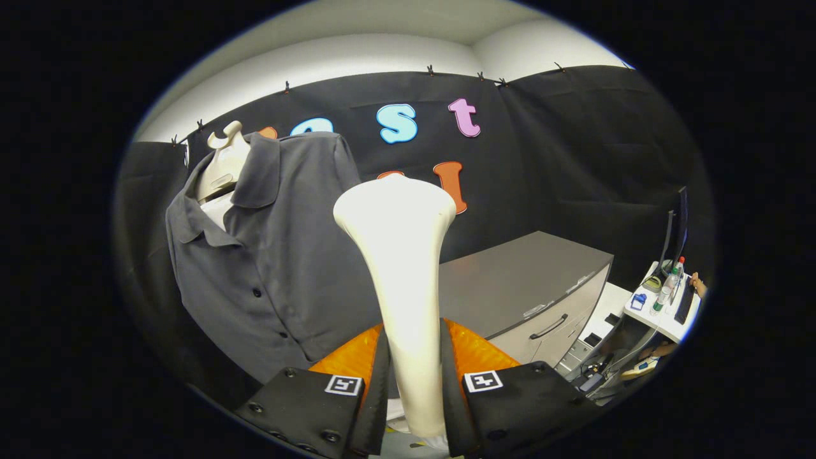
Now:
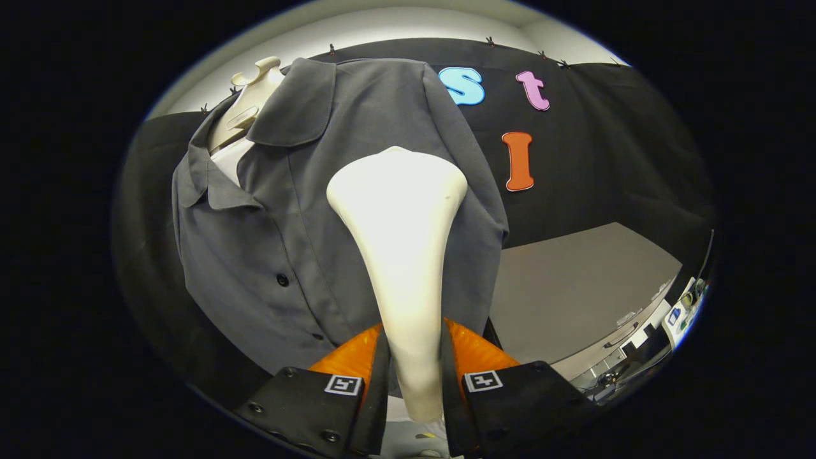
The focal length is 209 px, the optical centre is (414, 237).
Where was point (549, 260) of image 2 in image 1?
[464, 271]
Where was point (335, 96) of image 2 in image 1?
[280, 171]
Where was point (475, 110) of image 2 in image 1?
[408, 146]
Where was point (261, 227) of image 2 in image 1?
[242, 258]
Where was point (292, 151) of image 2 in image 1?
[258, 210]
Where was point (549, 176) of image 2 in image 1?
[481, 198]
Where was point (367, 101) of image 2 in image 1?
[299, 175]
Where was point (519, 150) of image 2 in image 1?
[450, 178]
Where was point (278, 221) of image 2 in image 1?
[253, 254]
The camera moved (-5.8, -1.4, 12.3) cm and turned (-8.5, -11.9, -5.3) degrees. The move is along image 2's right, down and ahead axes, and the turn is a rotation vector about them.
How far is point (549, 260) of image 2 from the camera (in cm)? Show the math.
Same point in image 1: (464, 271)
Lens distortion: too large to triangulate
Estimated depth ≈ 37.4 cm
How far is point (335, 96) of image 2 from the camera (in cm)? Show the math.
Same point in image 1: (280, 171)
Lens distortion: too large to triangulate
Estimated depth ≈ 14.2 cm
